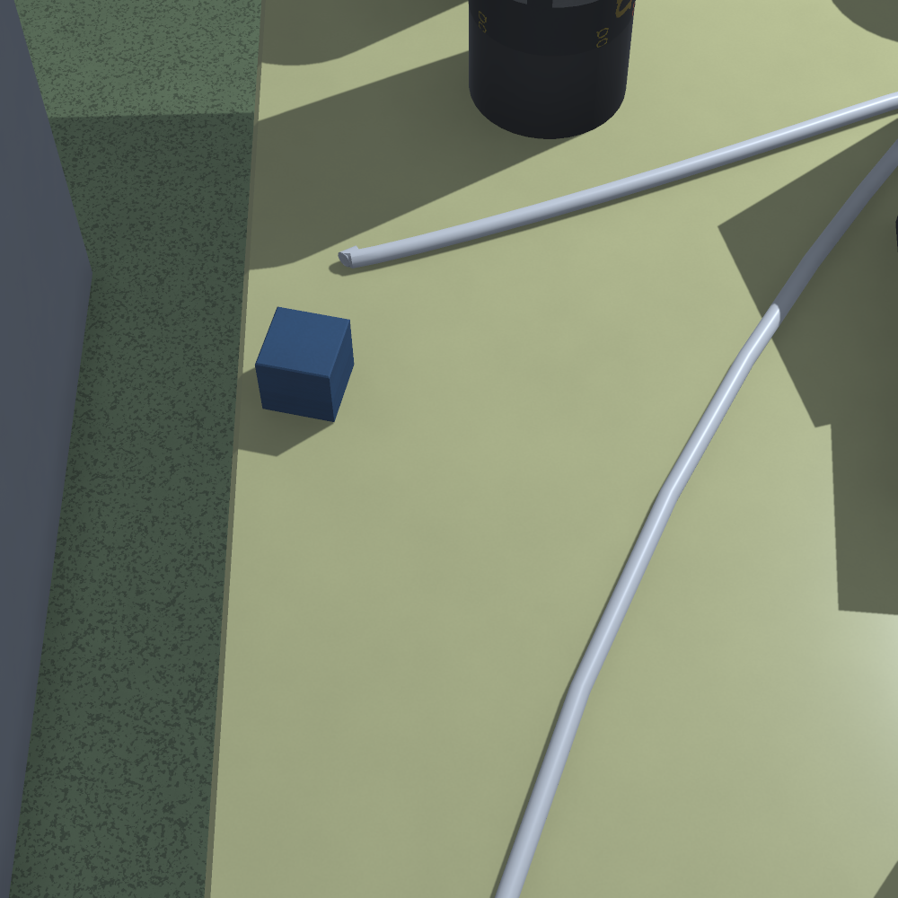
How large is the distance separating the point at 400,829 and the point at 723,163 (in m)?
0.28

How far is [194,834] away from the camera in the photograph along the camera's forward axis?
1.23 meters

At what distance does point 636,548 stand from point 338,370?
111mm

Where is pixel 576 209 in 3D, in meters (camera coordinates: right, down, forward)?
(0.046, -0.085, 0.580)

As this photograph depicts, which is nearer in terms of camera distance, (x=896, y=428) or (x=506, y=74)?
(x=896, y=428)

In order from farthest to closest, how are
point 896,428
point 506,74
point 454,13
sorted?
point 454,13 → point 506,74 → point 896,428

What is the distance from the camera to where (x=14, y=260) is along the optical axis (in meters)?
1.27

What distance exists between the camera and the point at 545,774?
1.484 feet

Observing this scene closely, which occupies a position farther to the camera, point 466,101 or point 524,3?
point 466,101

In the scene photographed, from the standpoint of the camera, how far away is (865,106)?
0.60 meters

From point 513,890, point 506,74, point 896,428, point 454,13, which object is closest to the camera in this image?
point 513,890

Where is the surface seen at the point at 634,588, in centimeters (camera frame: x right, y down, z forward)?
(5.6, 4.2, 48.7)

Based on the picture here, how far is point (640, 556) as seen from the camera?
1.615 feet

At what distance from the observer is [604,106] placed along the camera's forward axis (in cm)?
60.0

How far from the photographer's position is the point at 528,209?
574mm

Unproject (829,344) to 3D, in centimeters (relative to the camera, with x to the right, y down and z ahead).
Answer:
(12.8, -3.5, 54.6)

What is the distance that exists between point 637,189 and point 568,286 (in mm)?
50

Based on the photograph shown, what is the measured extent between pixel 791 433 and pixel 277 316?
17.0 cm

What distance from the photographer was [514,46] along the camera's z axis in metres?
0.57

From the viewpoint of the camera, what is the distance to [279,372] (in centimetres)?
51.4

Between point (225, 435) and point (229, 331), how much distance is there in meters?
0.12

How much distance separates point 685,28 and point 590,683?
0.957 ft

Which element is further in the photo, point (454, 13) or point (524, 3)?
point (454, 13)
